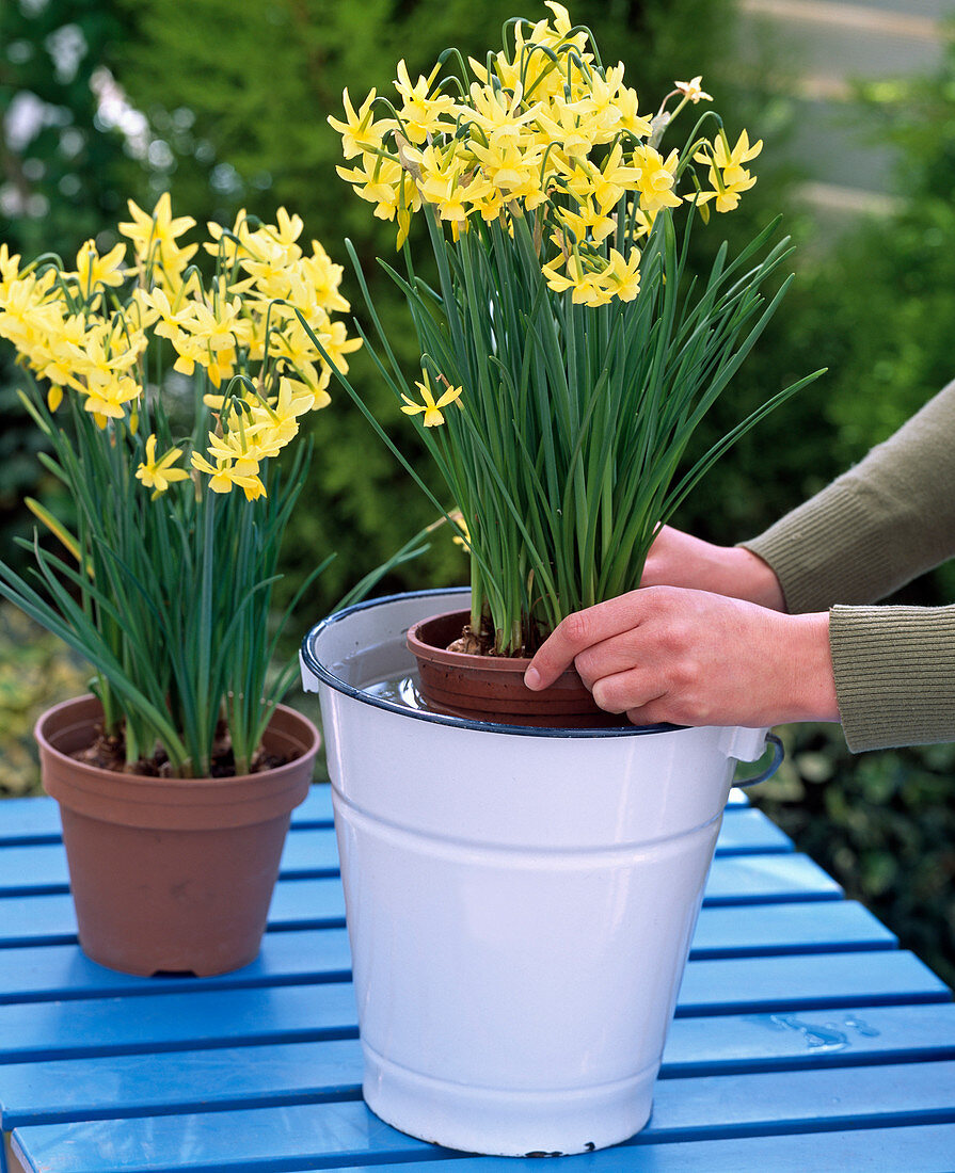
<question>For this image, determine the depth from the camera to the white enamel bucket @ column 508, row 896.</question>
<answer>The camera is 1001 millimetres from the white enamel bucket @ column 508, row 896.</answer>
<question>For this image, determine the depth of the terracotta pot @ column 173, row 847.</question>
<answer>The camera is 1159 millimetres from the terracotta pot @ column 173, row 847.</answer>
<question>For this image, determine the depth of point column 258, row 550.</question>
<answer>The camera is 1183 millimetres from point column 258, row 550.</answer>
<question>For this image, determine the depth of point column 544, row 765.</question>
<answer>The camera is 981 millimetres from point column 544, row 765.</answer>
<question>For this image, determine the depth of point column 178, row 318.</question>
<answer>The camera is 1066 millimetres from point column 178, row 318.</answer>
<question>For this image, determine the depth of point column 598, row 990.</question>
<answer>The camera is 1022 millimetres from point column 598, row 990.</answer>
